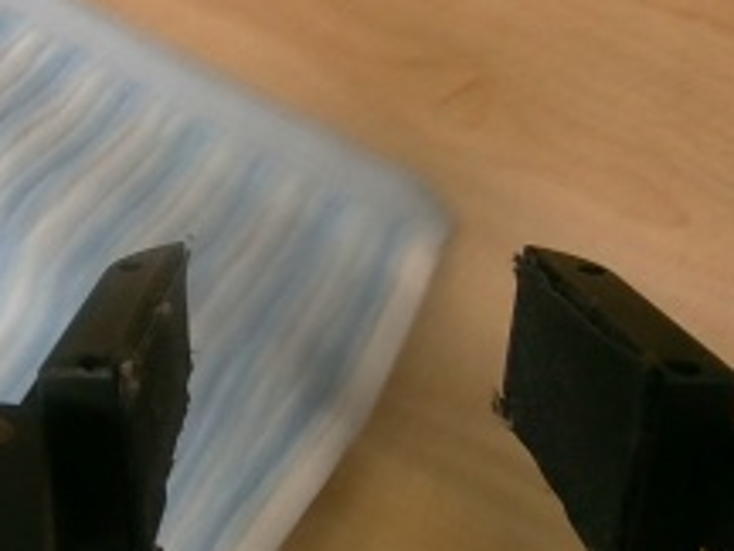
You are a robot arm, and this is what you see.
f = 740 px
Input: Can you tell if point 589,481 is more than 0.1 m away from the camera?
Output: Nope.
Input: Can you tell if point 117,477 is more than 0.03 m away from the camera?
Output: Yep.
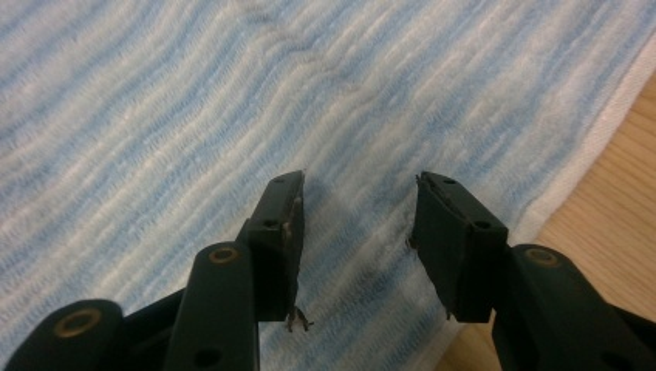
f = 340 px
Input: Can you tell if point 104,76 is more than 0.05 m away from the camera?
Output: Yep.
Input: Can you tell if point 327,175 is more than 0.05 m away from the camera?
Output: Yep.
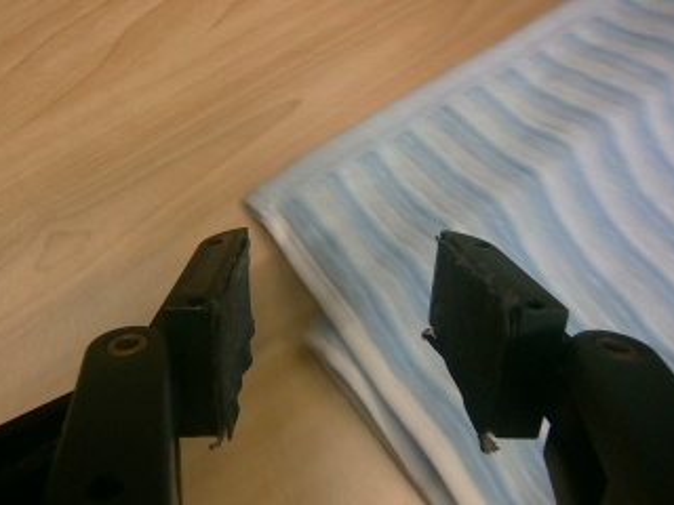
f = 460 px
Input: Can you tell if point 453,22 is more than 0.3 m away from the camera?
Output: Nope.
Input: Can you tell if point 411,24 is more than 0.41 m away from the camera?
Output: Nope.
